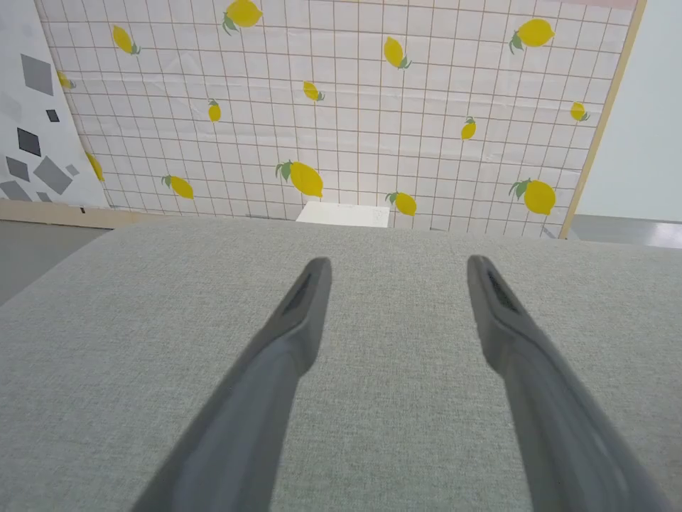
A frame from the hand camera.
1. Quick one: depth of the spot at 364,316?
Depth: 259 mm.
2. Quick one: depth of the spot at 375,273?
Depth: 305 mm.
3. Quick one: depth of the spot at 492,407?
Depth: 193 mm.
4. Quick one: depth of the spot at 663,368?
Depth: 204 mm.
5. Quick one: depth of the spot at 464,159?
Depth: 780 mm.
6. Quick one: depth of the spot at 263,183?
Depth: 906 mm.
